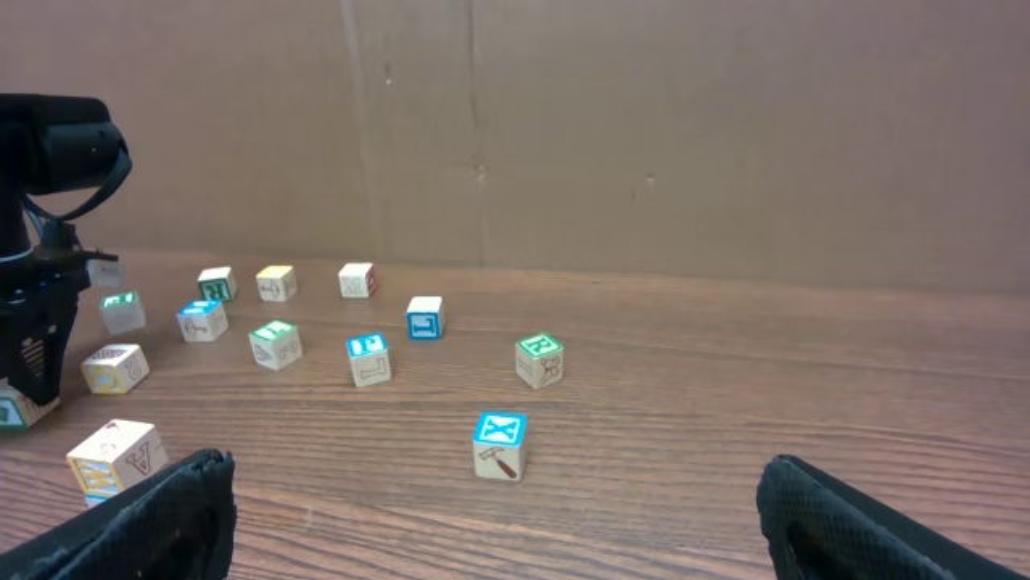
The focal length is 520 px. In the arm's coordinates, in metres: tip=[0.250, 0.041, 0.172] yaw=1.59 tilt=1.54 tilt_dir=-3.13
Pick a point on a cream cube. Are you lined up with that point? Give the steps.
Cream cube: at (119, 456)
Going straight down, the gripper lands: below the picture
Offset right in the picture ≈ -0.224 m
Offset up in the picture ≈ 0.148 m
Picture right, in the arm's axes = (cos(yaw), sin(yaw)) = (cos(1.59), sin(1.59)) = (-0.019, 1.000)
Picture up, in the arm's axes = (-sin(yaw), cos(yaw)) = (-1.000, -0.019)
Move = offset right × picture right + offset up × picture up = -0.224 × (-0.019, 1.000) + 0.148 × (-1.000, -0.019) = (-0.144, -0.227) m
Goal = tip + move = (0.250, 0.041) + (-0.144, -0.227) = (0.106, -0.186) m
Distance to move = √((-0.144)² + (-0.227)²) = 0.269 m
Lined up (within 0.02 m)? 0.269 ≥ 0.02, so no
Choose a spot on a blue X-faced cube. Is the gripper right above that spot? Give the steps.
Blue X-faced cube: at (427, 305)
Going straight down, the gripper lands: below the picture
Offset right in the picture ≈ -0.084 m
Offset up in the picture ≈ 0.365 m
Picture right, in the arm's axes = (cos(yaw), sin(yaw)) = (cos(1.59), sin(1.59)) = (-0.019, 1.000)
Picture up, in the arm's axes = (-sin(yaw), cos(yaw)) = (-1.000, -0.019)
Move = offset right × picture right + offset up × picture up = -0.084 × (-0.019, 1.000) + 0.365 × (-1.000, -0.019) = (-0.363, -0.091) m
Goal = tip + move = (0.250, 0.041) + (-0.363, -0.091) = (-0.113, -0.050) m
Distance to move = √((-0.363)² + (-0.091)²) = 0.374 m
Lined up (within 0.02 m)? 0.374 ≥ 0.02, so no
